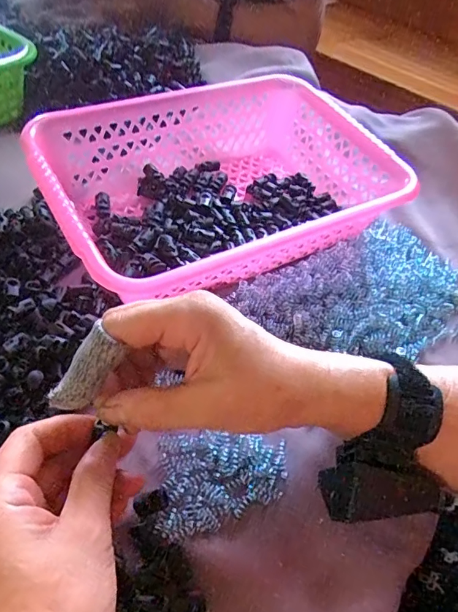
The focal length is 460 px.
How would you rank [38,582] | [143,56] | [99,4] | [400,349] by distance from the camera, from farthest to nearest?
1. [99,4]
2. [143,56]
3. [400,349]
4. [38,582]

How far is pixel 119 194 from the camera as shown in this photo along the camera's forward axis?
46.9 centimetres

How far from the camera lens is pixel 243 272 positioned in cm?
40.3

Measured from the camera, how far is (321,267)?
408 mm

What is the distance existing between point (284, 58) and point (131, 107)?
37.0 centimetres

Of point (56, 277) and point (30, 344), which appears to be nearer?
point (30, 344)

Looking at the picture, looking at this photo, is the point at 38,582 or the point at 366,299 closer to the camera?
the point at 38,582

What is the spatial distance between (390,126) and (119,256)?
0.430m

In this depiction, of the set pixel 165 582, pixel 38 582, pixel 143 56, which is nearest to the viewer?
pixel 38 582

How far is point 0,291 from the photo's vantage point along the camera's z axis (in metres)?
0.353

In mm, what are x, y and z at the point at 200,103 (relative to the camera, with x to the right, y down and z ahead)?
(-30, -207, 474)

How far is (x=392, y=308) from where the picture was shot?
39.5 cm

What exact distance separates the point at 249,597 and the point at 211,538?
0.123 ft

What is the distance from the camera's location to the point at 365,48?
1463mm

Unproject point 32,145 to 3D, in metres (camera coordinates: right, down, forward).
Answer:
(-0.161, -0.131, 0.374)

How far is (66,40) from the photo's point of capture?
0.579 m

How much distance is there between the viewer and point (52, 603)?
170 millimetres

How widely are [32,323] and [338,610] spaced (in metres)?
0.277

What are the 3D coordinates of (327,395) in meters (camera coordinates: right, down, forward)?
(0.053, 0.048, 0.247)

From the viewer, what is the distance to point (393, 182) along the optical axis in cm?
45.4

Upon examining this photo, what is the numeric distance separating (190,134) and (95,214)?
0.452ft

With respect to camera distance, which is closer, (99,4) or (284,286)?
(284,286)

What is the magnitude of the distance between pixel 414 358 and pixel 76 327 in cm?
27.1
